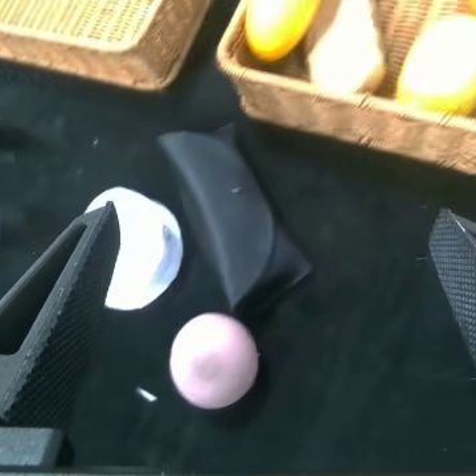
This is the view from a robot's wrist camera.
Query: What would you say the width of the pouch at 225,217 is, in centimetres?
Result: 6.7 cm
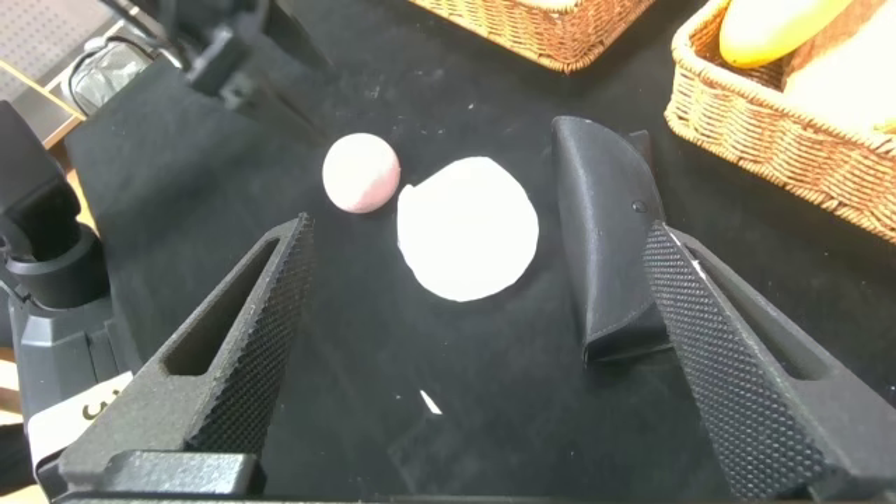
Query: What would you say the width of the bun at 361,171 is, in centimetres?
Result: 6.6 cm
